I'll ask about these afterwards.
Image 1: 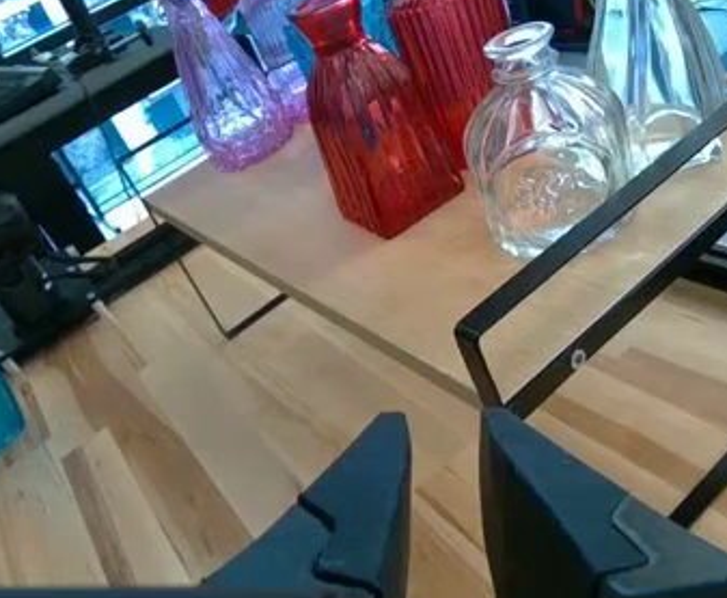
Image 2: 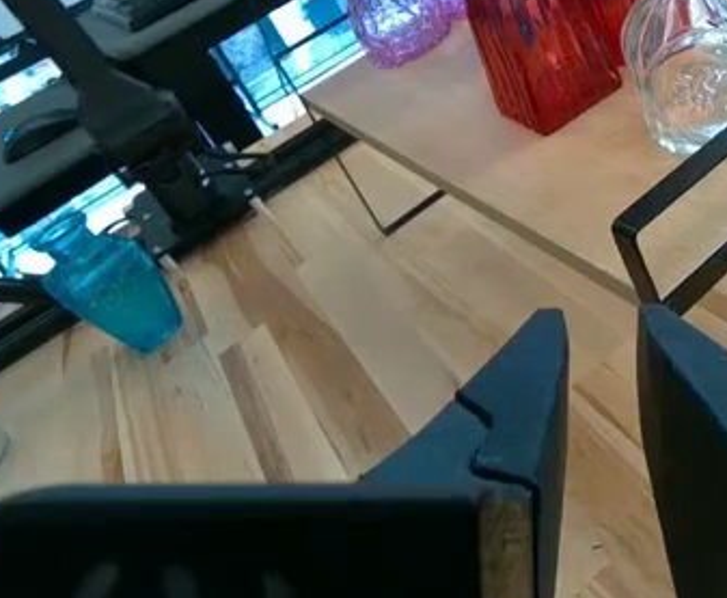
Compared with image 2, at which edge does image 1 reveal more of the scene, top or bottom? Top
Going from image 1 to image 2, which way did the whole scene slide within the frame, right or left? Right
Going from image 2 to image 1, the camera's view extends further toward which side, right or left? Right
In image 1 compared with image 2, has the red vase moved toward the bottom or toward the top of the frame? Toward the bottom
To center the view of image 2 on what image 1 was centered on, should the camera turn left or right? Right
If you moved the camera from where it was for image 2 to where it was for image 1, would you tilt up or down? Up
